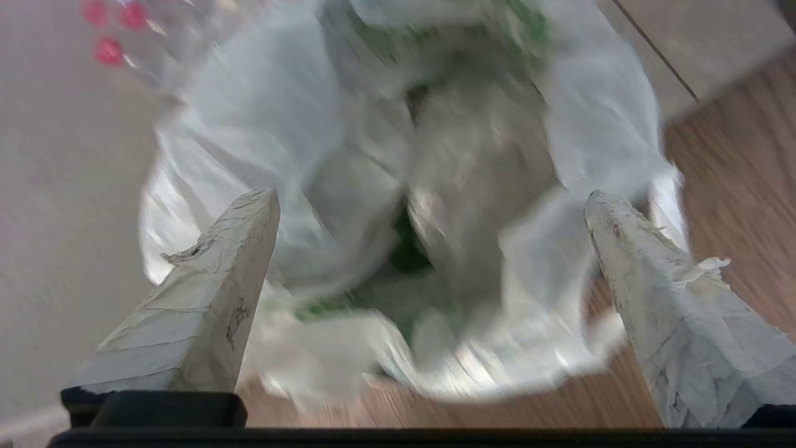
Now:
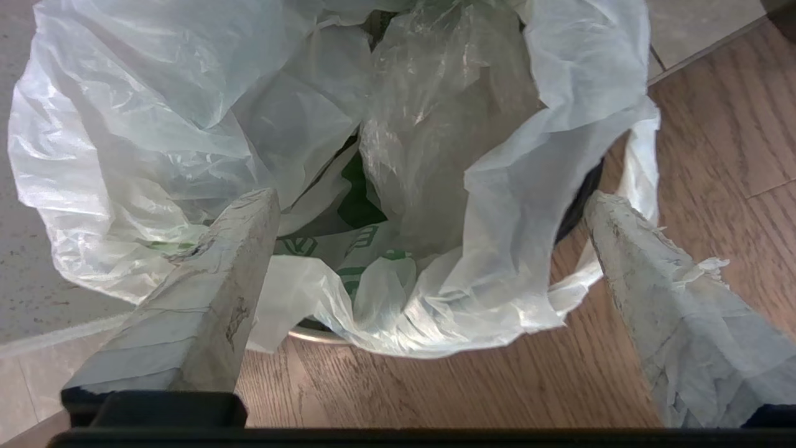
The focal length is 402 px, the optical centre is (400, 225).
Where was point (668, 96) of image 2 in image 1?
[706, 127]
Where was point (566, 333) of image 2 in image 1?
[621, 364]
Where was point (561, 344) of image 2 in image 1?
[617, 375]
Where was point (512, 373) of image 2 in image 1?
[568, 406]
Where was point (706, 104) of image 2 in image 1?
[745, 131]
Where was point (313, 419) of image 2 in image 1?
out of view
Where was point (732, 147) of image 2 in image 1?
[778, 172]
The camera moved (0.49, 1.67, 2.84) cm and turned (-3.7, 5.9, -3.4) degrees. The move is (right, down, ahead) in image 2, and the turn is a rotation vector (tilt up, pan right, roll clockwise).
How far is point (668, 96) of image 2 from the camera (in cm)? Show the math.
Same point in image 1: (706, 127)
Lens distortion: small
With the camera's turn undone = (706, 127) rotated by (3.7, -5.9, 3.4) degrees = (655, 123)
Disparity in y = 123 - 96 = 27 px
Pixels from centre = 123 - 225 = -102 px
Depth = (focal length * move down - pixels from centre * move ahead) / disparity = (402 * 1.67 - (-102) * 2.84) / 27 = (671.34 - (-289.68)) / 27 = 961.02 / 27 = 35.6 cm
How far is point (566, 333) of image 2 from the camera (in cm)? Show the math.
Same point in image 1: (621, 364)
Lens distortion: small
With the camera's turn undone = (621, 364) rotated by (3.7, -5.9, 3.4) degrees = (559, 340)
Disparity in x = 559 - 566 = -7 px, too small to triangulate
Depth by eye: about 40.5 cm
